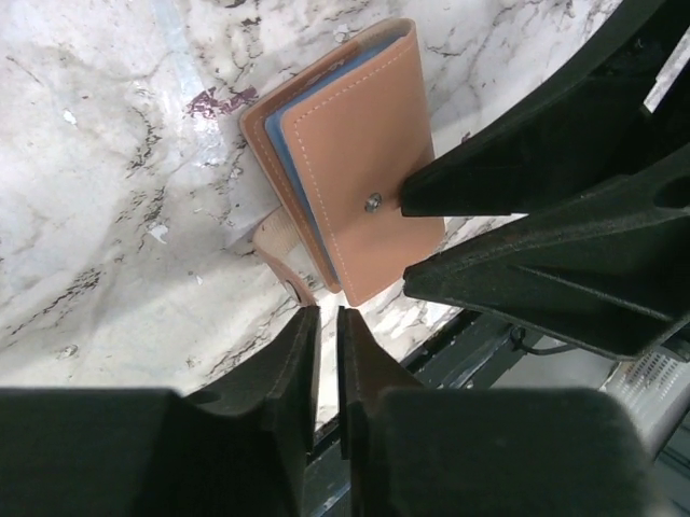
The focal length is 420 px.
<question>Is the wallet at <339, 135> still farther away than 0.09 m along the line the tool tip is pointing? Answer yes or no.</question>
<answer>no</answer>
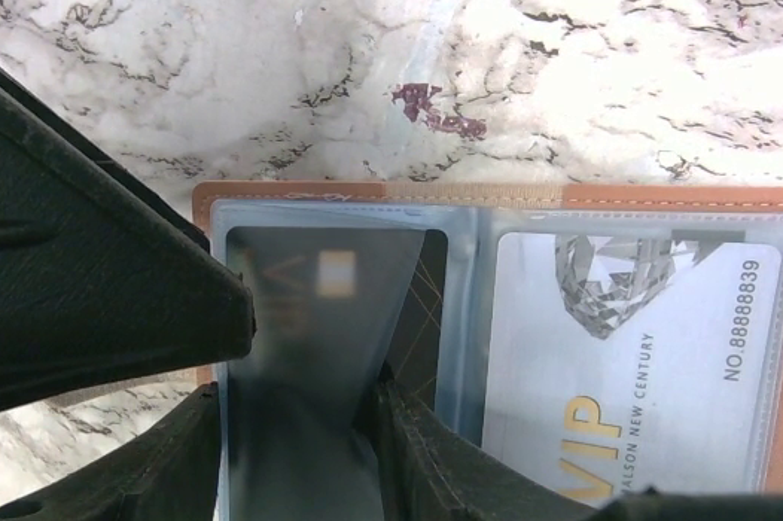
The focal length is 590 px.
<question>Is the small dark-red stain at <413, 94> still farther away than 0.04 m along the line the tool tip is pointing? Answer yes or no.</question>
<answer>yes</answer>
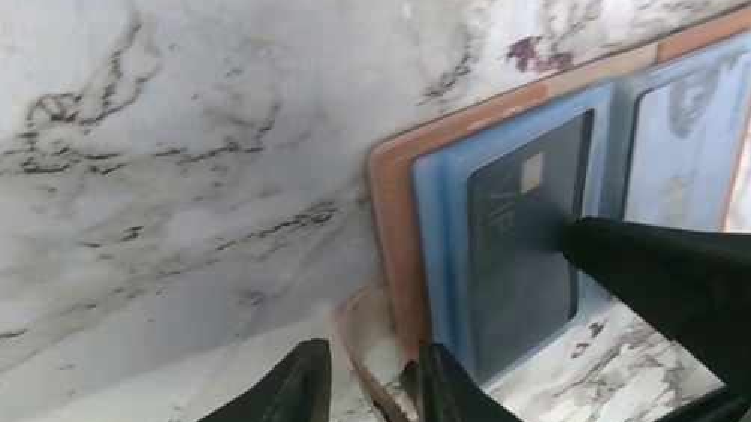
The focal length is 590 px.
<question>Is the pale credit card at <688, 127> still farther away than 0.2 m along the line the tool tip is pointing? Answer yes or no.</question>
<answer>no</answer>
